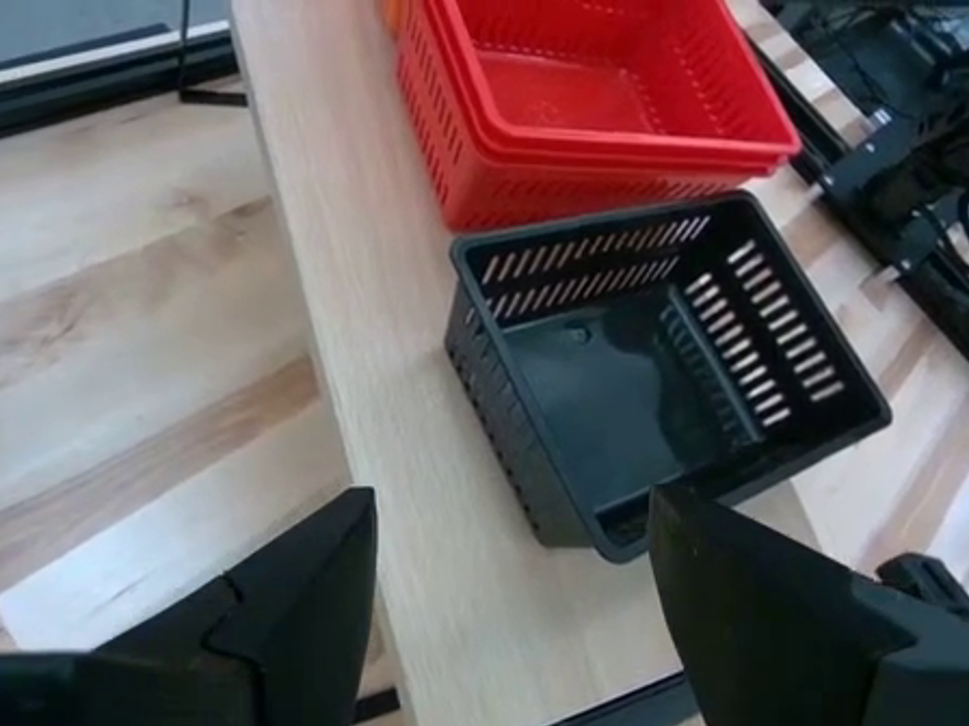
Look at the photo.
[request] Is it more than 11 cm in a straight line from the gripper's fingertips to the red basket at (554, 139)? Yes or no?
[reply] yes
[request] Robot gripper question: is the black basket at (654, 359) more than 10 cm from the fingertips in a straight line? Yes or no?
[reply] yes
